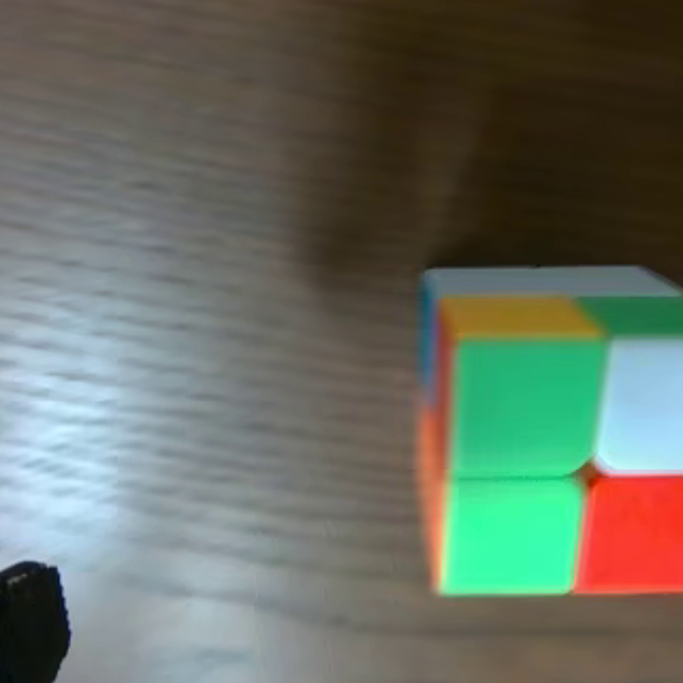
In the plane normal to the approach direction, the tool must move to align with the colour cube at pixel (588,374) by 3.2 centimeters right and 2.5 centimeters up.
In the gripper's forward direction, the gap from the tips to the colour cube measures 2.8 centimeters.
